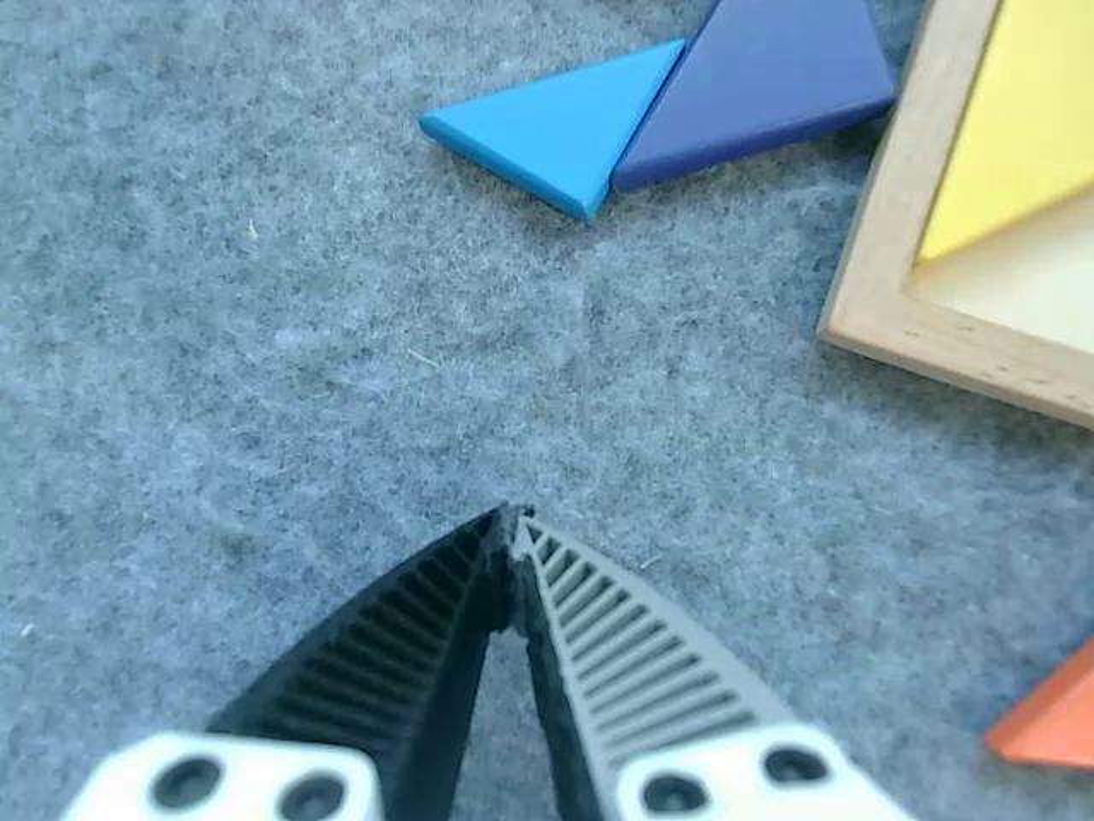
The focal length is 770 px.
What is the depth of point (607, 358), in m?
0.132
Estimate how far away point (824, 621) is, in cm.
12.5
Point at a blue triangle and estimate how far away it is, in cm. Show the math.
Pixel: (558, 130)
Edge pixels: (550, 77), (591, 217)
Apparent size = √((591 - 550)² + (217 - 77)²) = 146 px
Real size ≈ 2.4 cm
Depth = focal length · real size / apparent size = 770 · 2.4 / 146 = 12.7 cm
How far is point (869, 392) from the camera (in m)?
0.127
